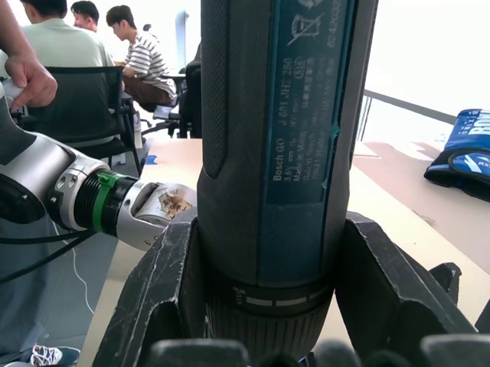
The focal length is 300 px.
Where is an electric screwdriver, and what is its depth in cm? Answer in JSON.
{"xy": [285, 61], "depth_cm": 5.6}
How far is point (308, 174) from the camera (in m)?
0.062
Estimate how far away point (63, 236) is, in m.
0.290
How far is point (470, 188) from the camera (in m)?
0.498
